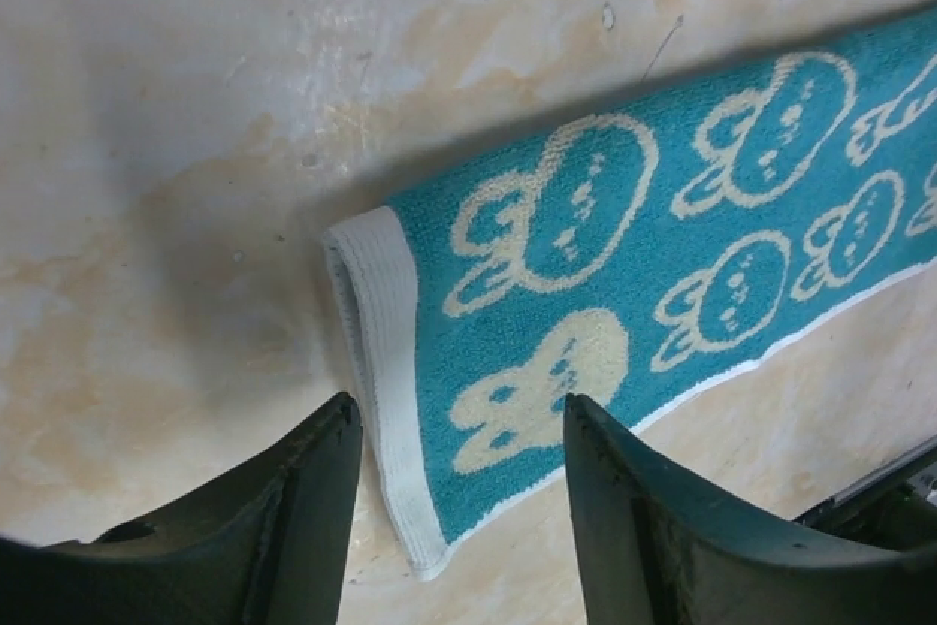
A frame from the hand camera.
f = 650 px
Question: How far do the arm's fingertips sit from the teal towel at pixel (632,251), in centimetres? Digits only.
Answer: 7.6

